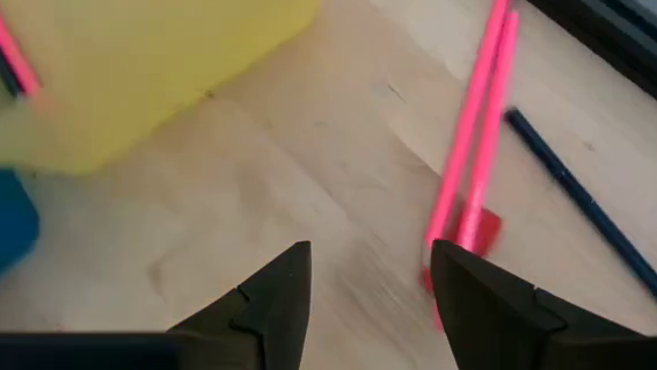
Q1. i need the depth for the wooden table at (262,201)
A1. 0.191m.

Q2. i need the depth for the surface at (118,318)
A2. 0.179m.

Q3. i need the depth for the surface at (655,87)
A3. 0.192m.

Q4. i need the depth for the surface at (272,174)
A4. 0.194m.

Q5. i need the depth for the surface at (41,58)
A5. 0.215m.

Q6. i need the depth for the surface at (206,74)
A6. 0.209m.

